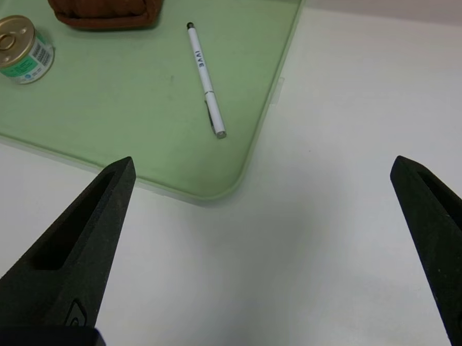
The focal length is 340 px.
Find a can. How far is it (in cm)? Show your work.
Position in the image: (16, 49)
Opposite edges: (2, 74), (33, 24)
Size in pixels = √((33 - 2)² + (74 - 24)²) = 59 px
Physical size ≈ 6.3 cm
Depth = focal length × physical size / size in pixels = 340 × 6.3 / 59 = 36.3 cm
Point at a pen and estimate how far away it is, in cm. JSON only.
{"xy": [206, 78], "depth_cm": 32.4}
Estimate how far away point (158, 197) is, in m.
0.308
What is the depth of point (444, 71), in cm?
29.3
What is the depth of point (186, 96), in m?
0.331
